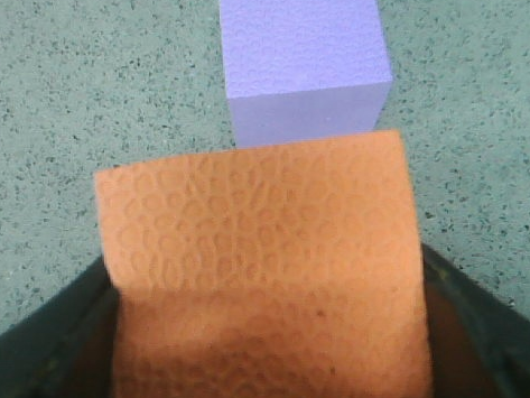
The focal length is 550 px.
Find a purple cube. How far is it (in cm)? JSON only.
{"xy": [306, 63], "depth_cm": 20.0}
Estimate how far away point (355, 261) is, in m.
0.10
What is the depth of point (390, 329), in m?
0.10
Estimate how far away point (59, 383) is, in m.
0.07
